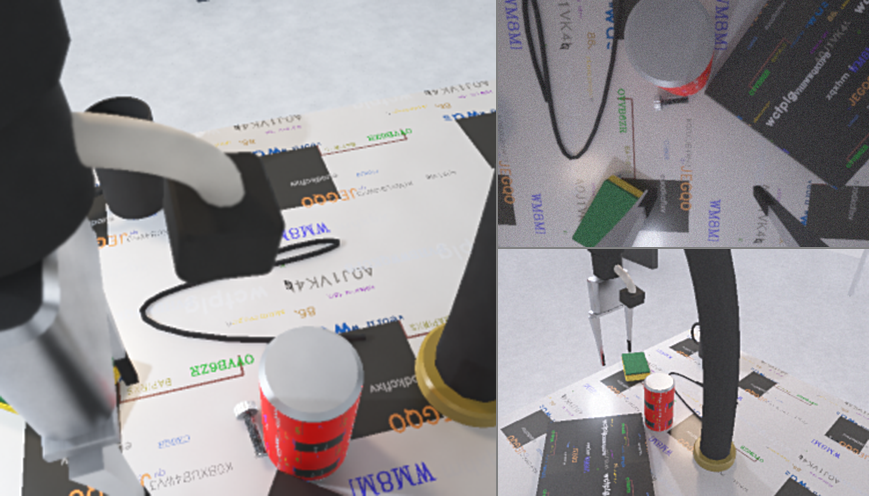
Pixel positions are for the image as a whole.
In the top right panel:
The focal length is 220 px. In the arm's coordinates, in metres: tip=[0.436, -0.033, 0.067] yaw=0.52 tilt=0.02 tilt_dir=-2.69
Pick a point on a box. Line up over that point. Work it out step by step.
Box: pixel (828, 70)
Where the gripper would land: (704, 152)
Error right in the picture ~ 0.137 m
Error up in the picture ~ 0.094 m
Picture right, in the arm's axes = (cos(yaw), sin(yaw)) = (cos(0.52), sin(0.52)) = (0.868, 0.497)
Picture up, in the arm's axes = (-sin(yaw), cos(yaw)) = (-0.497, 0.868)
Move = error right * picture right + error up * picture up = 0.137 * (0.868, 0.497) + 0.094 * (-0.497, 0.868) = (0.072, 0.150) m
Goal = tip + move = (0.436, -0.033) + (0.072, 0.150) = (0.508, 0.117) m
Distance to move = sqrt(0.072**2 + 0.150**2) = 0.166 m
Lined up to begin with (within 0.02 m)? 0.166 >= 0.02, so no
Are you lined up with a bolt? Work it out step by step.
Bolt: pixel (667, 102)
Where the gripper would land: (704, 152)
Error right in the picture ~ -0.044 m
Error up in the picture ~ 0.067 m
Picture right, in the arm's axes = (cos(yaw), sin(yaw)) = (cos(0.52), sin(0.52)) = (0.868, 0.497)
Picture up, in the arm's axes = (-sin(yaw), cos(yaw)) = (-0.497, 0.868)
Move = error right * picture right + error up * picture up = -0.044 * (0.868, 0.497) + 0.067 * (-0.497, 0.868) = (-0.071, 0.036) m
Goal = tip + move = (0.436, -0.033) + (-0.071, 0.036) = (0.365, 0.003) m
Distance to move = sqrt((-0.071)**2 + 0.036**2) = 0.080 m
Lined up (within 0.02 m)? 0.080 >= 0.02, so no
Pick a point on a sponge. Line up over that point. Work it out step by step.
Sponge: pixel (606, 211)
Where the gripper would land: (704, 152)
Error right in the picture ~ -0.132 m
Error up in the picture ~ -0.071 m
Picture right, in the arm's axes = (cos(yaw), sin(yaw)) = (cos(0.52), sin(0.52)) = (0.868, 0.497)
Picture up, in the arm's axes = (-sin(yaw), cos(yaw)) = (-0.497, 0.868)
Move = error right * picture right + error up * picture up = -0.132 * (0.868, 0.497) + (-0.071) * (-0.497, 0.868) = (-0.079, -0.127) m
Goal = tip + move = (0.436, -0.033) + (-0.079, -0.127) = (0.357, -0.160) m
Distance to move = sqrt((-0.079)**2 + (-0.127)**2) = 0.150 m
Lined up to begin with (within 0.02 m)? 0.150 >= 0.02, so no
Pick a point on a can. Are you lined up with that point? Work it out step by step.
Can: pixel (671, 41)
Where the gripper would land: (704, 152)
Error right in the picture ~ -0.021 m
Error up in the picture ~ 0.106 m
Picture right, in the arm's axes = (cos(yaw), sin(yaw)) = (cos(0.52), sin(0.52)) = (0.868, 0.497)
Picture up, in the arm's axes = (-sin(yaw), cos(yaw)) = (-0.497, 0.868)
Move = error right * picture right + error up * picture up = -0.021 * (0.868, 0.497) + 0.106 * (-0.497, 0.868) = (-0.071, 0.082) m
Goal = tip + move = (0.436, -0.033) + (-0.071, 0.082) = (0.365, 0.049) m
Distance to move = sqrt((-0.071)**2 + 0.082**2) = 0.108 m
Lined up (within 0.02 m)? 0.108 >= 0.02, so no
